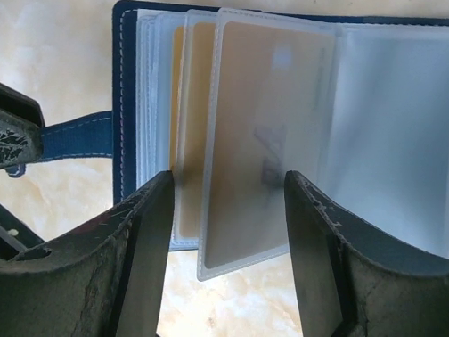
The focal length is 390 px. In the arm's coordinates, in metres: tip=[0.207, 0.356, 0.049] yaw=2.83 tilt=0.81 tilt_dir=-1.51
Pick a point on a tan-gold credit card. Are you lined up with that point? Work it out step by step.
Tan-gold credit card: at (274, 71)
Going straight down, the gripper lands at: (229, 178)
Offset right in the image ≈ 0.015 m
Offset up in the image ≈ 0.041 m
Image right, in the arm's axes = (cos(yaw), sin(yaw)) = (cos(2.83), sin(2.83)) = (-0.952, 0.307)
Image up, in the arm's axes = (-sin(yaw), cos(yaw)) = (-0.307, -0.952)
Move = offset right * image right + offset up * image up = 0.015 * (-0.952, 0.307) + 0.041 * (-0.307, -0.952) = (-0.027, -0.034) m
Goal = tip + move = (0.207, 0.356) + (-0.027, -0.034) = (0.180, 0.322) m
Length of the move = sqrt((-0.027)^2 + (-0.034)^2) = 0.043 m
Lined up (within 0.02 m)? 0.043 >= 0.02, so no
